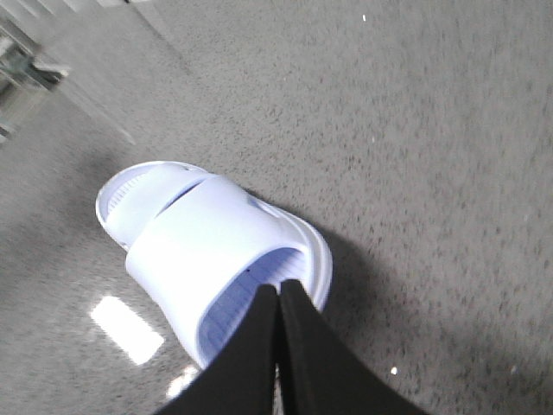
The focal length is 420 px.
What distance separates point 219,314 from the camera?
238 mm

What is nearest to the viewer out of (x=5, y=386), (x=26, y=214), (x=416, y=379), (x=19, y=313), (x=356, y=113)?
(x=416, y=379)

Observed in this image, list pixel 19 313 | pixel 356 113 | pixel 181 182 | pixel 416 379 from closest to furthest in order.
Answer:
pixel 416 379, pixel 181 182, pixel 356 113, pixel 19 313

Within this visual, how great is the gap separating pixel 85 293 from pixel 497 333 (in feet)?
1.20

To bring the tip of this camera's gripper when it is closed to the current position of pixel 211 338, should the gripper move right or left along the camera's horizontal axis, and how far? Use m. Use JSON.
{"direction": "left", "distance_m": 0.038}

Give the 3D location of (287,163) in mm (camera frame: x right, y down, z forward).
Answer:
(7, -31, 383)

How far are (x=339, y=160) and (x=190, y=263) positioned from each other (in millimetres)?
169

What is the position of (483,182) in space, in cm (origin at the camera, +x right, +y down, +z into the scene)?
(13.4, -1.0, 28.0)

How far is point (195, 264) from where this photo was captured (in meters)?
0.23

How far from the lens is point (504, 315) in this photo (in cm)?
23.2

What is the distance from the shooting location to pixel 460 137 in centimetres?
30.8

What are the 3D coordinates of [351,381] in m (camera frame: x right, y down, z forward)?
(0.011, 0.029, 0.068)

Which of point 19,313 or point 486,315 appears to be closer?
point 486,315

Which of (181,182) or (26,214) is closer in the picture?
(181,182)

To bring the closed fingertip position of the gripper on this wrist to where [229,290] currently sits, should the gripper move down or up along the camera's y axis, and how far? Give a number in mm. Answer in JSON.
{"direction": "down", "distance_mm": 21}

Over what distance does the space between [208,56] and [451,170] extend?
38.9cm

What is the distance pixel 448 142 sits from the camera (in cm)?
31.1

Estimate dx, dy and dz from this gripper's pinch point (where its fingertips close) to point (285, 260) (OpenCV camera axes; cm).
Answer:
(0.3, 0.4, 12.8)

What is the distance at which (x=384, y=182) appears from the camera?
0.32 metres

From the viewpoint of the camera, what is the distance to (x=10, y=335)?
0.44 meters

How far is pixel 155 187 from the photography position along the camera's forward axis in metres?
0.34

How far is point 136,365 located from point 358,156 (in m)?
0.25

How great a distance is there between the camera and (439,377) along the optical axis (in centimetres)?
23.1

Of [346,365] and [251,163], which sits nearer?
[346,365]

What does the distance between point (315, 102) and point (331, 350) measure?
1.159ft

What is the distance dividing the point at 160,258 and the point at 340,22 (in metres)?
0.34

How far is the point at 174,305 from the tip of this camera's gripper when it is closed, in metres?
0.13
